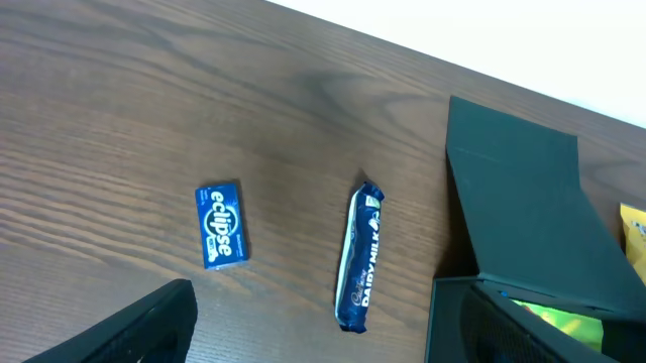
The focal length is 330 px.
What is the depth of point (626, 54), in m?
0.402
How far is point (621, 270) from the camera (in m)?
0.341
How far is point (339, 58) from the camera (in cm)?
41.8
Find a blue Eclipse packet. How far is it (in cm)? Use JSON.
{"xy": [221, 225], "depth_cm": 30.7}
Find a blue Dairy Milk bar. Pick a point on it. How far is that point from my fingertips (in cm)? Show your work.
Where the fingertips would meet: pixel (322, 297), depth ~ 9.5 cm
Blue Dairy Milk bar: pixel (360, 256), depth ~ 32.5 cm
Ahead = object depth - fingertip depth = 32.5 - 9.5 = 23.0 cm
Right of the fingertips ~ 3.6 cm
Down from the fingertips ~ 4.0 cm
Distance = sqrt(ahead**2 + right**2 + down**2) = sqrt(23.0**2 + 3.6**2 + 4.0**2) = 23.6 cm
